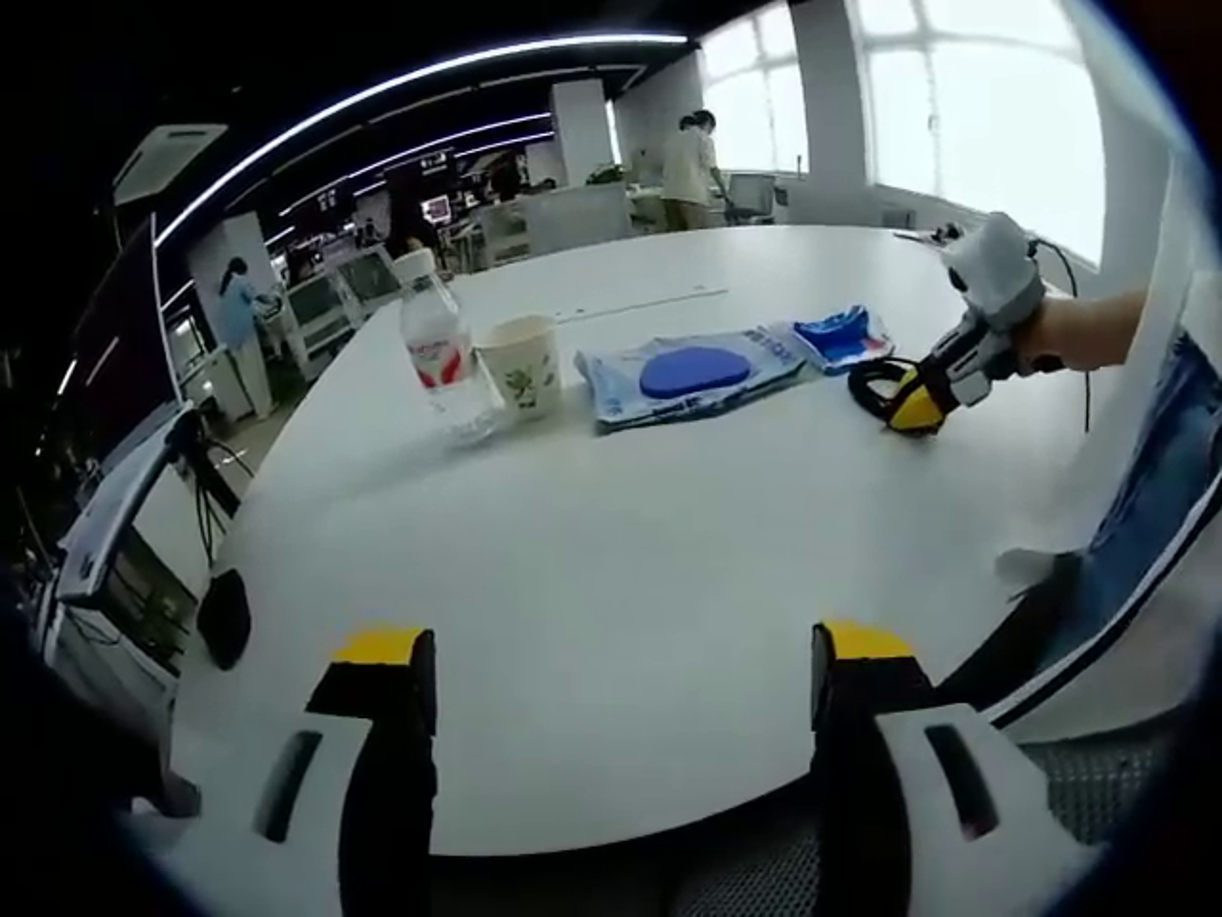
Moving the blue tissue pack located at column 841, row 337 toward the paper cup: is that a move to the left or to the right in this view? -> left
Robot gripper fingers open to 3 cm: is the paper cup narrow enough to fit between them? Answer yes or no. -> no
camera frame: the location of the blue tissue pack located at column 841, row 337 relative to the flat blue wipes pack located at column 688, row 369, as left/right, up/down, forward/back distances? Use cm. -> 18 to the right, 5 up and 2 forward
